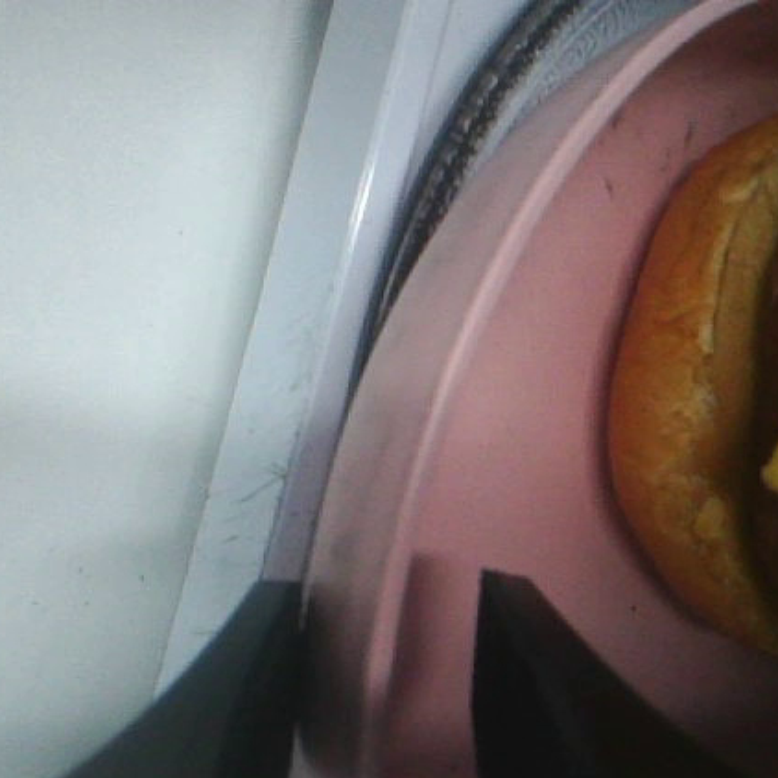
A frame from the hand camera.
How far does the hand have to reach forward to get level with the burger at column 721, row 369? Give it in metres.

about 0.056 m

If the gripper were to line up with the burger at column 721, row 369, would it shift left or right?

right

